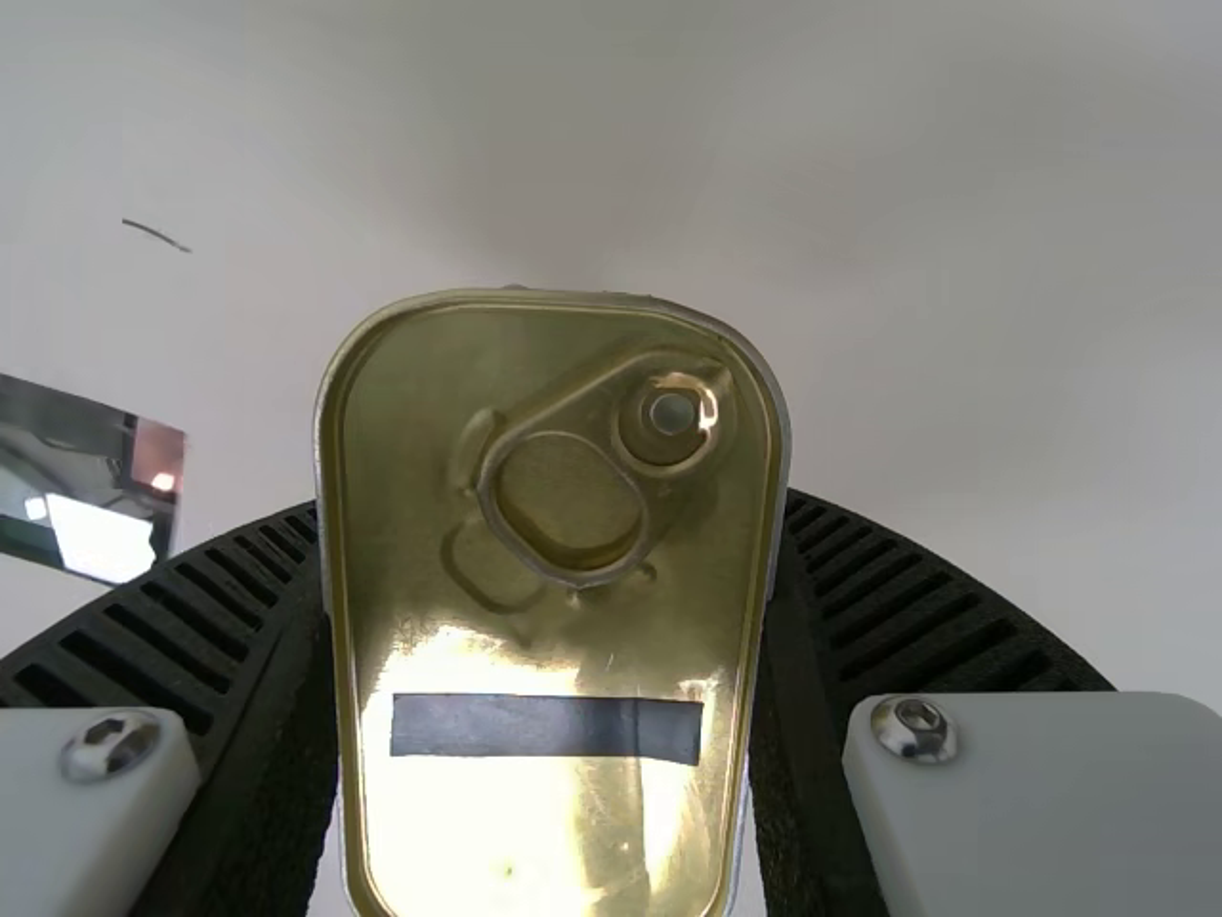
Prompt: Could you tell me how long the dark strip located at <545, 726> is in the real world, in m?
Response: Approximately 0.038 m.

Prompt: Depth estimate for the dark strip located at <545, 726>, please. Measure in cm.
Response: Around 9.3 cm.

